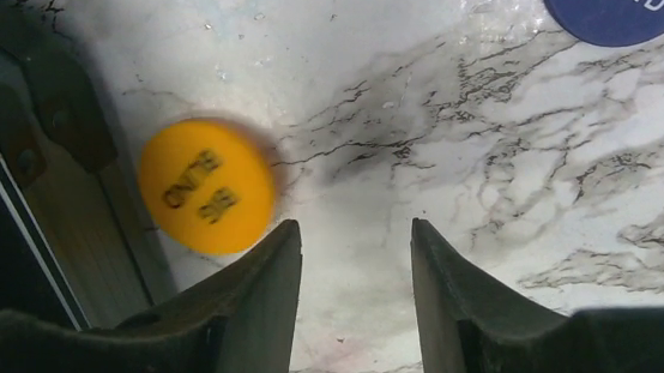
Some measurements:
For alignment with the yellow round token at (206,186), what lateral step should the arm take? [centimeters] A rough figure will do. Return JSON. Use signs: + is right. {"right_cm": -5}
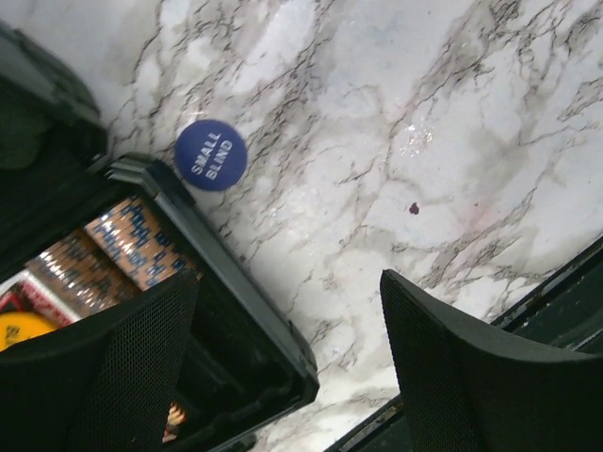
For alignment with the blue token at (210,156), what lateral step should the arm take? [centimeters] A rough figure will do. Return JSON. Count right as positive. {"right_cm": -6}
